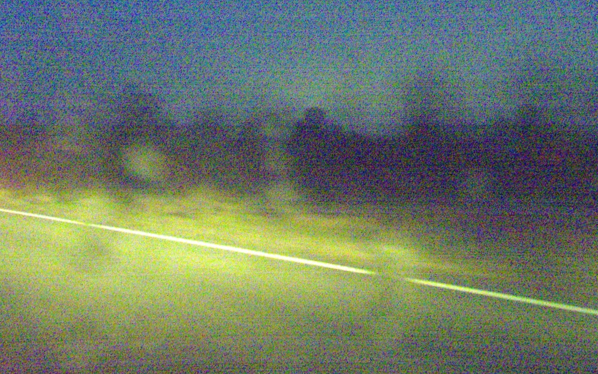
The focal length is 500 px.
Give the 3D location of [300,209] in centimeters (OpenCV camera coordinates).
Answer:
(4, 55, 1276)

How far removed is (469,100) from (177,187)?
31.8ft

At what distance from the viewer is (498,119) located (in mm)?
12404

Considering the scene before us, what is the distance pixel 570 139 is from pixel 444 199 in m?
2.82

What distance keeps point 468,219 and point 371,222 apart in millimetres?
1994

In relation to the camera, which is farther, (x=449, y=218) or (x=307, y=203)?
(x=307, y=203)

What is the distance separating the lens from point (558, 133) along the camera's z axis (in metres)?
10.5

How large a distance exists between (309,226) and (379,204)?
1.93 metres

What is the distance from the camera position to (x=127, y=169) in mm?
19879

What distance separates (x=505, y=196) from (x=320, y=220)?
389 cm

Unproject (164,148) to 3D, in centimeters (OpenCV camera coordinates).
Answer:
(-547, -154, 2025)

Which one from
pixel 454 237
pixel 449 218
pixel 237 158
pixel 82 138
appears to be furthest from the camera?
pixel 82 138

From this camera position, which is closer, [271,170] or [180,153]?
[271,170]

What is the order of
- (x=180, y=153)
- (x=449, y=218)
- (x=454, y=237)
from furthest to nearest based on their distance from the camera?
1. (x=180, y=153)
2. (x=449, y=218)
3. (x=454, y=237)

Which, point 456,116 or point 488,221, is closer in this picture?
point 488,221

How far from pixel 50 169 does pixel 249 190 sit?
11.9 metres

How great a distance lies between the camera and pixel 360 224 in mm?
10485

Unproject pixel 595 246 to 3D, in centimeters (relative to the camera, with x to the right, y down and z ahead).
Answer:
(456, 88, 767)

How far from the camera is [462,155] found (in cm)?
1158

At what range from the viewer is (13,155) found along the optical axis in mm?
25864

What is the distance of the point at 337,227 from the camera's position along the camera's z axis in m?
10.4

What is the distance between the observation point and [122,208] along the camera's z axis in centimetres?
1637

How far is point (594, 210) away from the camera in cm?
895
